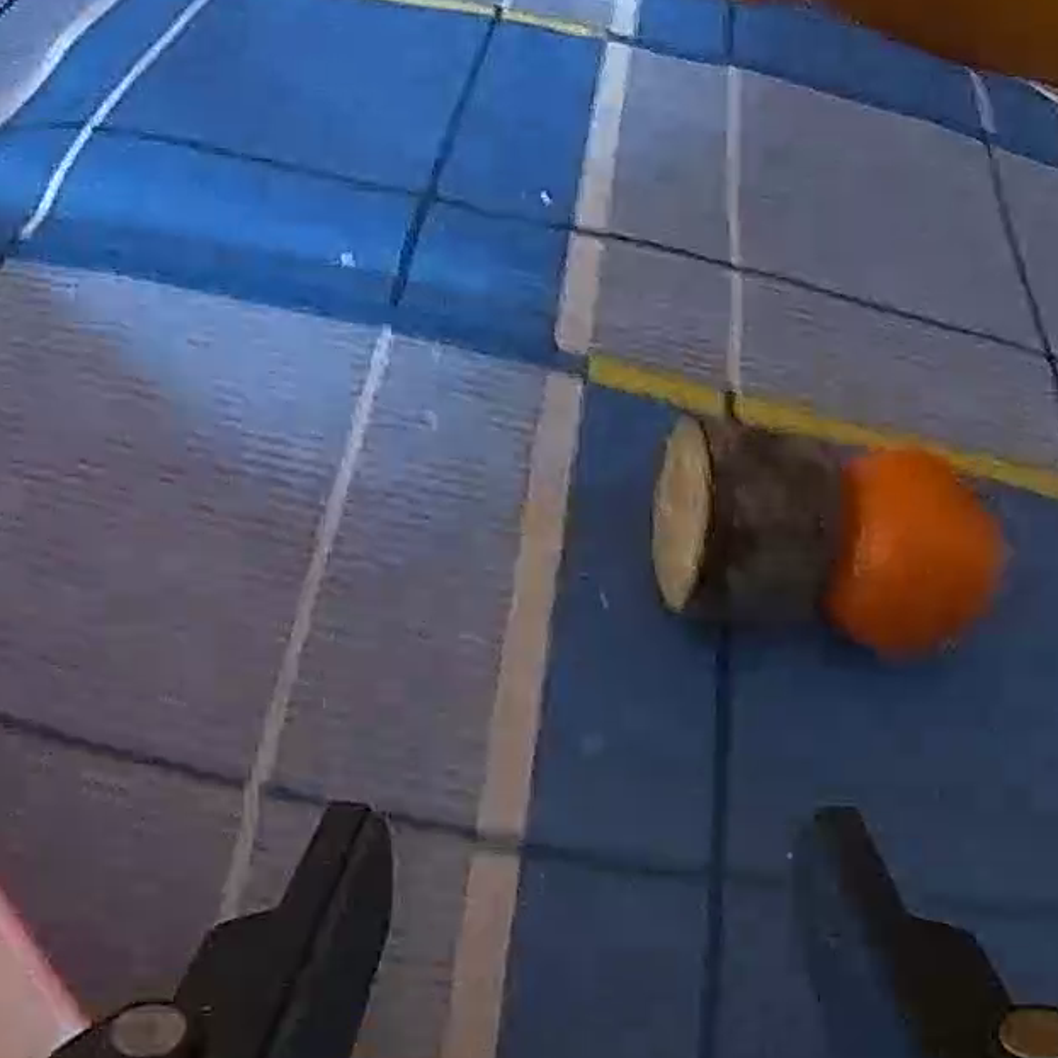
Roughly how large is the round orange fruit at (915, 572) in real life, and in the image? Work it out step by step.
Real size ≈ 3.8 cm
Endpoints: (903, 655), (933, 454)
Apparent size = √((933 − 903)² + (655 − 454)²) = 203 px
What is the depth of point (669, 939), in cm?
16.1
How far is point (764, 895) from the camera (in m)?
0.168
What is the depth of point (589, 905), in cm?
16.2
